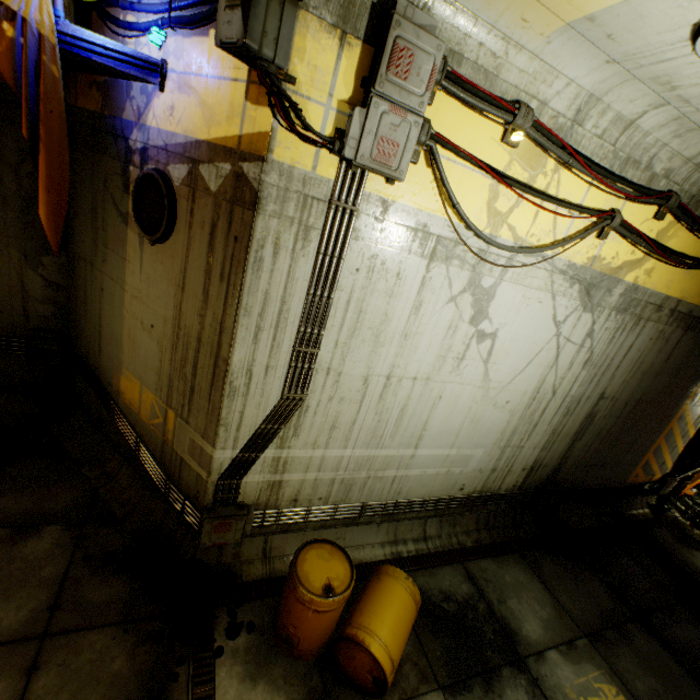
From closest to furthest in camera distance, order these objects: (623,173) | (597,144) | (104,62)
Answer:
(104,62) < (597,144) < (623,173)

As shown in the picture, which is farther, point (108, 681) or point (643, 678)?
point (643, 678)

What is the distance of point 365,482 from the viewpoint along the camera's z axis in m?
5.54

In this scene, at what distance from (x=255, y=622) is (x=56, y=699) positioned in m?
2.01

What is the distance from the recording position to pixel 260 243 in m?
3.43

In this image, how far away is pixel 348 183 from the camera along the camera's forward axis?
342cm

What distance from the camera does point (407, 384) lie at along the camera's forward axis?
16.1 ft

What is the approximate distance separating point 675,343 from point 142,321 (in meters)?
9.32

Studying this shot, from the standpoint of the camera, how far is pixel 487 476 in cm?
662

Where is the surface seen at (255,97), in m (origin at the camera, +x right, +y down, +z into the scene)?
(-0.84, -2.23, 3.10)

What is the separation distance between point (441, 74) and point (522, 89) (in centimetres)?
104

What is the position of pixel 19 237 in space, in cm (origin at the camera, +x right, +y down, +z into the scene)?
(-520, -176, 550)

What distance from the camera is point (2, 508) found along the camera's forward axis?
4.98m

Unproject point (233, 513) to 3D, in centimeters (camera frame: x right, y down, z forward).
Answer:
(-156, 219, 468)

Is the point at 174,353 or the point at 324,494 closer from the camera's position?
the point at 174,353

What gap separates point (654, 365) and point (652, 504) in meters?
5.60

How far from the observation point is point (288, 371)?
13.6ft

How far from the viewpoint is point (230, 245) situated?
3582 millimetres

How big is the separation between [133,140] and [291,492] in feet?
16.4

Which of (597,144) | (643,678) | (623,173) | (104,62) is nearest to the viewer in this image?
(104,62)

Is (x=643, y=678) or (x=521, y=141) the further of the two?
(x=643, y=678)

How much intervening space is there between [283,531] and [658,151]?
290 inches

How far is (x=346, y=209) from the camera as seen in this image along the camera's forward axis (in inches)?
139
